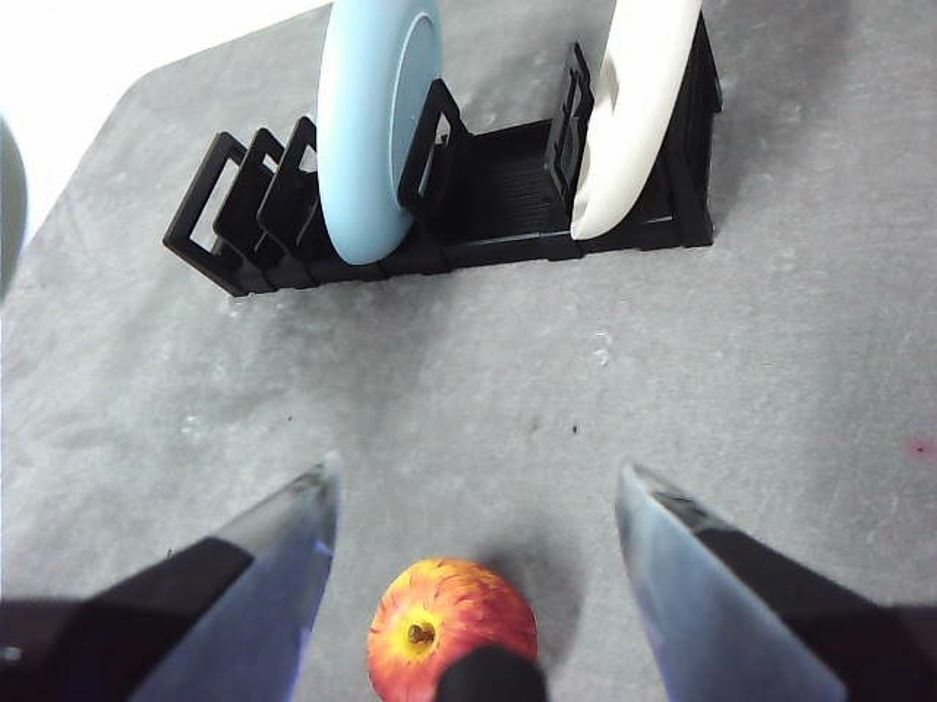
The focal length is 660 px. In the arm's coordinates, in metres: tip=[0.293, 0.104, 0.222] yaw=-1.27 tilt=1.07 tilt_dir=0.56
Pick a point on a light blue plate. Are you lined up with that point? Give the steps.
Light blue plate: at (382, 54)
Going straight down, the gripper lands at: (677, 676)
Offset right in the image: about -0.071 m
Offset up in the image: about 0.268 m
Image right, in the arm's axes = (cos(yaw), sin(yaw)) = (cos(-1.27), sin(-1.27)) = (0.296, -0.955)
Image up, in the arm's axes = (-sin(yaw), cos(yaw)) = (0.955, 0.296)
Move = offset right * image right + offset up * image up = -0.071 * (0.296, -0.955) + 0.268 * (0.955, 0.296) = (0.235, 0.147) m
Goal = tip + move = (0.293, 0.104) + (0.235, 0.147) = (0.528, 0.251) m
Distance to move = sqrt(0.235^2 + 0.147^2) = 0.277 m
Lined up (within 0.02 m)? 0.277 >= 0.02, so no
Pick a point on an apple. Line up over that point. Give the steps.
Apple: at (447, 607)
Going straight down, the gripper lands at: (677, 676)
Offset right in the image: about -0.080 m
Offset up in the image: about 0.021 m
Image right, in the arm's axes = (cos(yaw), sin(yaw)) = (cos(-1.27), sin(-1.27)) = (0.296, -0.955)
Image up, in the arm's axes = (-sin(yaw), cos(yaw)) = (0.955, 0.296)
Move = offset right * image right + offset up * image up = -0.080 * (0.296, -0.955) + 0.021 * (0.955, 0.296) = (-0.004, 0.083) m
Goal = tip + move = (0.293, 0.104) + (-0.004, 0.083) = (0.289, 0.187) m
Distance to move = sqrt((-0.004)^2 + 0.083^2) = 0.083 m
Lined up to begin with (within 0.02 m)? 0.083 >= 0.02, so no
